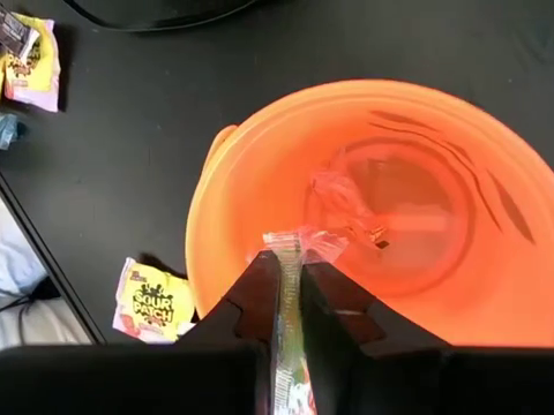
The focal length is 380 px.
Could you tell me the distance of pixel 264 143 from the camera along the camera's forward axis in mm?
164

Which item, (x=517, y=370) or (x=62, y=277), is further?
(x=62, y=277)

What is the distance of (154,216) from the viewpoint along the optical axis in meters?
0.320

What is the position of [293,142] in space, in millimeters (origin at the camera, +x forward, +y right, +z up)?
(182, 8, 32)

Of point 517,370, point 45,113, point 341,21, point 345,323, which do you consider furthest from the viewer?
point 45,113

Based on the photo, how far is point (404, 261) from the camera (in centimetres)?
24.8

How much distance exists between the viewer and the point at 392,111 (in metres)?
0.157

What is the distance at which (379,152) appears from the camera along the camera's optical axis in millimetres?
241

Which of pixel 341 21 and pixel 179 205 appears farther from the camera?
pixel 179 205

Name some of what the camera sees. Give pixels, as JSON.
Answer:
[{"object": "clear-wrapped candy strip", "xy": [287, 302]}]

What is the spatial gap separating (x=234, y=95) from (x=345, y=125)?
11.5 cm

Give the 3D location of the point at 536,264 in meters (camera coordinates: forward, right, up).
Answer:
(0.151, 0.100, -0.022)

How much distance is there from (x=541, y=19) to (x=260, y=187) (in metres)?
0.174

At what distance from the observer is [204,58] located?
0.909ft

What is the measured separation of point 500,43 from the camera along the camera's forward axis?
214mm

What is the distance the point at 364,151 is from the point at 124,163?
0.206 metres

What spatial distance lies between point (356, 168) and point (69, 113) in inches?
10.44

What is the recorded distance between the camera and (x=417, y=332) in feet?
0.207
